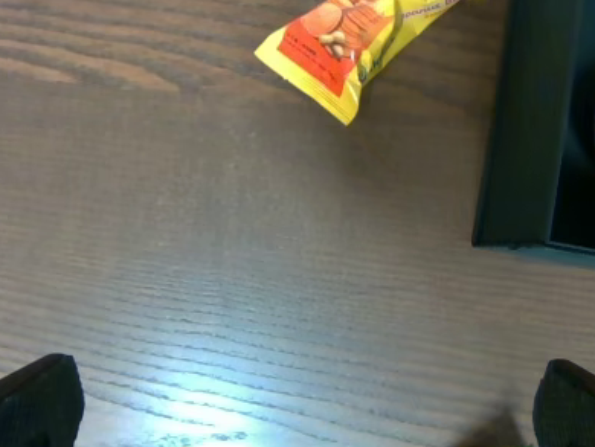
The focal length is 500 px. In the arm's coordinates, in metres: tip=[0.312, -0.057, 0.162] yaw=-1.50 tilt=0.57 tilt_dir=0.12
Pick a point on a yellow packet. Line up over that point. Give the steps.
Yellow packet: pixel (328, 52)
Where the gripper would land: (311, 306)
Gap right in the picture ≈ 0.008 m
Gap up in the picture ≈ 0.130 m
Picture right, in the arm's axes = (cos(yaw), sin(yaw)) = (cos(-1.50), sin(-1.50)) = (0.071, -0.997)
Picture up, in the arm's axes = (-sin(yaw), cos(yaw)) = (0.997, 0.071)
Move = gap right * picture right + gap up * picture up = 0.008 * (0.071, -0.997) + 0.130 * (0.997, 0.071) = (0.130, 0.001) m
Goal = tip + move = (0.312, -0.057) + (0.130, 0.001) = (0.442, -0.056) m
Length of the move = sqrt(0.130^2 + 0.001^2) = 0.130 m
Lined up already (within 0.02 m)? 0.130 >= 0.02, so no
